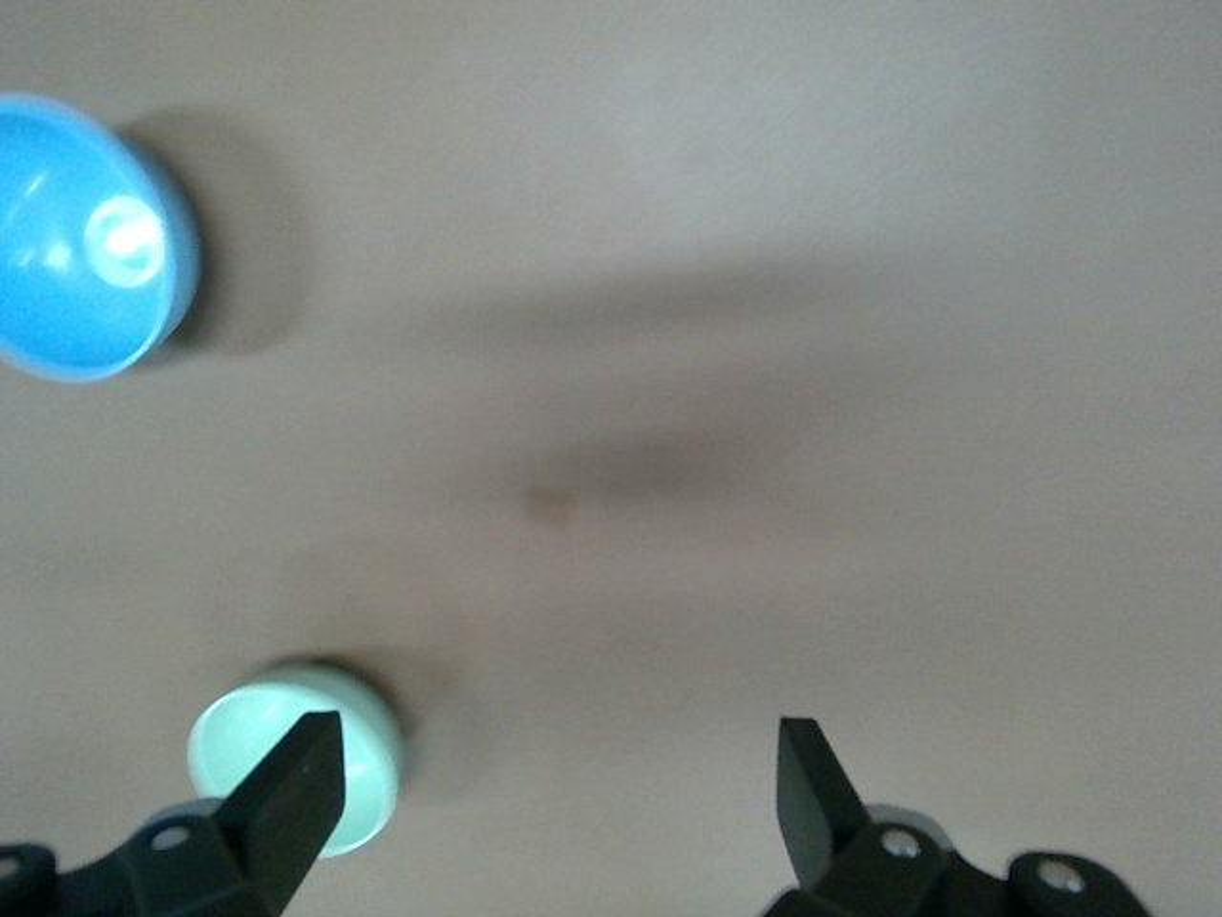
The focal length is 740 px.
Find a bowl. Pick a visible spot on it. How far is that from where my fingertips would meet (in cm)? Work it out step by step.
Where the fingertips would meet: at (567, 730), depth ≈ 16.4 cm
Bowl: at (100, 237), depth ≈ 41.1 cm
Forward = object depth - fingertip depth = 41.1 - 16.4 = 24.7 cm
Right of the fingertips ≈ -27.9 cm
Down from the fingertips ≈ -18.5 cm
Straight-line distance = √(forward² + right² + down²) = √(24.7² + (-27.9)² + (-18.5)²) = 41.6 cm
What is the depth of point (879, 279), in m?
0.382
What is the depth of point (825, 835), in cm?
11.4
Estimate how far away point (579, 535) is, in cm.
45.1
